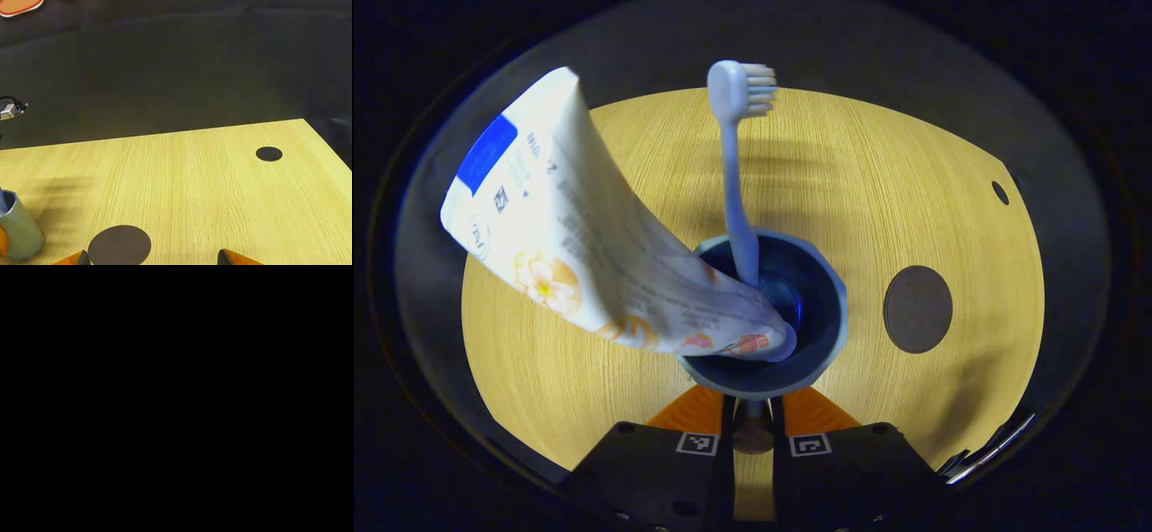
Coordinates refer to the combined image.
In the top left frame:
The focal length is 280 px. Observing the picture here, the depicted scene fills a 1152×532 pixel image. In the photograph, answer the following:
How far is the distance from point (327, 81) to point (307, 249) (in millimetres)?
434

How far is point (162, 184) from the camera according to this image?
0.442 m

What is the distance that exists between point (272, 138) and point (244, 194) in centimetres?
20.1

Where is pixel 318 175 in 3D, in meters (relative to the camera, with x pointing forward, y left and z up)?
(0.417, -0.249, -0.081)

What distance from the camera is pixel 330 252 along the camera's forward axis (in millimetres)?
271

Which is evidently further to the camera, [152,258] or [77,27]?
[77,27]

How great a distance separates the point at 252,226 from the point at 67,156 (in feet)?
1.411

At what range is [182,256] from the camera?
0.979ft

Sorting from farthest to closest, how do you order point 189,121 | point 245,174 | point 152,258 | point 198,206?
1. point 189,121
2. point 245,174
3. point 198,206
4. point 152,258

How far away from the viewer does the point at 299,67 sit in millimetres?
530

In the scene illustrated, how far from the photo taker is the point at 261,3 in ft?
1.483

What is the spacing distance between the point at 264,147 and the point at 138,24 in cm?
36.6

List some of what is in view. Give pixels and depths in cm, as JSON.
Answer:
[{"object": "cup", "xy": [22, 225], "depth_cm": 29.6}, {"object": "desktop", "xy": [198, 185], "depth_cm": 42.7}, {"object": "coaster", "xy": [119, 248], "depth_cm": 31.8}]

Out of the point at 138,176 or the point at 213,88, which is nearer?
the point at 138,176

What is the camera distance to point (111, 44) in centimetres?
50.5

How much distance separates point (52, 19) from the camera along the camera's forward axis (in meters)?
0.465

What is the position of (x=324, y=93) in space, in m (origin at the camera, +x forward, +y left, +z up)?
(0.562, -0.351, 0.105)

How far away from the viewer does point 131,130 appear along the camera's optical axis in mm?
629
